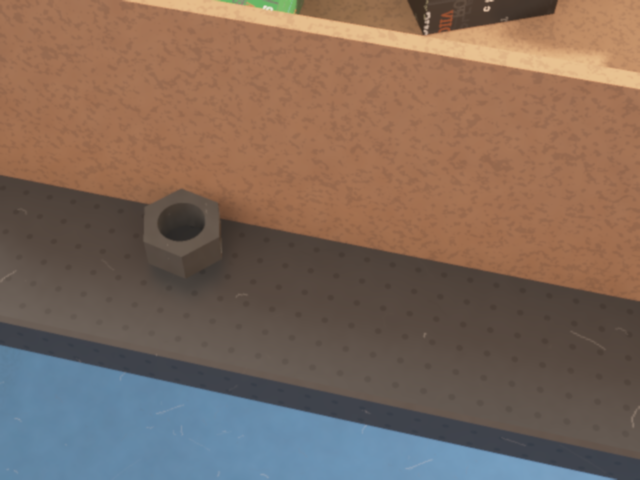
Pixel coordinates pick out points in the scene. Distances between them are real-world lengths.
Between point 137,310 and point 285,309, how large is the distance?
6.3 cm

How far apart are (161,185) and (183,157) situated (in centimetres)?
2.6

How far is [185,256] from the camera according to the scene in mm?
388

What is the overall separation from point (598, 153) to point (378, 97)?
0.082m

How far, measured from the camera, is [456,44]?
0.315m

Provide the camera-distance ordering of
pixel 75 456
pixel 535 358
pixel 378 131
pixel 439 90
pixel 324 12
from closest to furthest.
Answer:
pixel 439 90 < pixel 378 131 < pixel 535 358 < pixel 324 12 < pixel 75 456

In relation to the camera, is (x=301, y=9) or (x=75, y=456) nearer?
(x=301, y=9)

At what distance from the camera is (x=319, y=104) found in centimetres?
34.5

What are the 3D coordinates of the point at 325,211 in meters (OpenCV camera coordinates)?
(0.002, -0.012, 0.397)

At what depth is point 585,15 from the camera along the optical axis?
500 millimetres

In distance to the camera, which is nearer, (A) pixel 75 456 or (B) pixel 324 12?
(B) pixel 324 12

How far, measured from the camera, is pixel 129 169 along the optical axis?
40.5 cm

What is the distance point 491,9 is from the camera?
484 mm

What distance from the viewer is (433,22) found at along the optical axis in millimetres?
481

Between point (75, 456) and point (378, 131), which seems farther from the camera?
point (75, 456)

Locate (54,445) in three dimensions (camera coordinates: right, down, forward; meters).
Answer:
(-0.330, 0.255, 1.143)

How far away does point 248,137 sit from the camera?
14.55 inches

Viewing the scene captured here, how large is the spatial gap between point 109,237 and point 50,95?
0.230 feet

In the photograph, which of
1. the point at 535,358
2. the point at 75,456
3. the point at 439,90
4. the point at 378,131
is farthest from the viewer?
the point at 75,456

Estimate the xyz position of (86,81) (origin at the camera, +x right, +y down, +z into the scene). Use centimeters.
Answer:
(-9.3, -6.3, 36.5)

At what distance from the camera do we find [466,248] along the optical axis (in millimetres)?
396

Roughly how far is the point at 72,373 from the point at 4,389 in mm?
87
